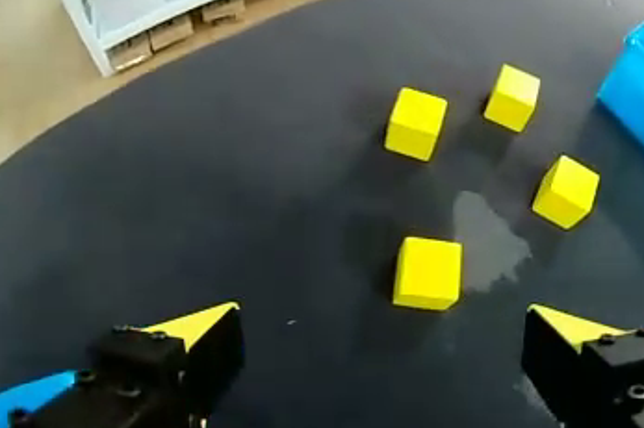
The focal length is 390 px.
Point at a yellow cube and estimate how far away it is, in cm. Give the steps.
Location: (427, 262)
Opposite edges: (398, 270), (461, 278)
Size in the image = √((461 - 398)² + (278 - 270)²) = 64 px
Real size ≈ 3.2 cm
Distance from the camera = focal length · real size / size in the image = 390 · 3.2 / 64 = 19.5 cm
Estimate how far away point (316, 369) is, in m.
0.181
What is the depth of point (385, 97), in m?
0.278
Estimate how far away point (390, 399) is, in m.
0.177
